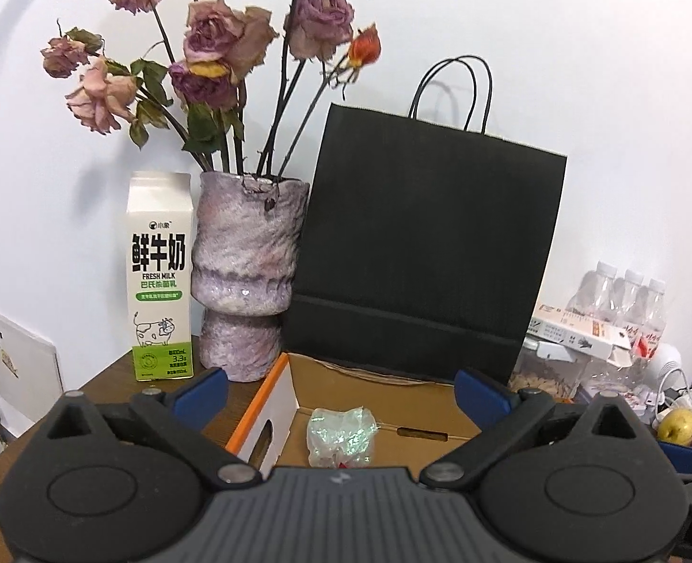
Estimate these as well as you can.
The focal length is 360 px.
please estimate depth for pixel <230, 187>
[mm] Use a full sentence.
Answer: The camera's distance to pixel <230, 187> comes out to 333 mm.
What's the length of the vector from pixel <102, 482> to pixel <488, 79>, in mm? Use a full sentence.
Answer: Pixel <102, 482> and pixel <488, 79> are 519 mm apart.
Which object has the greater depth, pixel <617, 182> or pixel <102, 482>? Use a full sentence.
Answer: Of pixel <617, 182> and pixel <102, 482>, the one sitting further away is pixel <617, 182>.
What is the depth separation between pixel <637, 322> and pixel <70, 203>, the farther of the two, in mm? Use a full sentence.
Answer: The depth gap between pixel <637, 322> and the farther pixel <70, 203> is 90 mm.
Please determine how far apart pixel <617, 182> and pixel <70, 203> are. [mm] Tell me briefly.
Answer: Straight-line distance, pixel <617, 182> to pixel <70, 203>: 916 mm.
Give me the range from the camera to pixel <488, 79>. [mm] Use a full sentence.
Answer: The camera's distance to pixel <488, 79> comes out to 392 mm.
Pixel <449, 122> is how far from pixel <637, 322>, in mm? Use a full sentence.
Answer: The vector from pixel <637, 322> to pixel <449, 122> has a length of 414 mm.
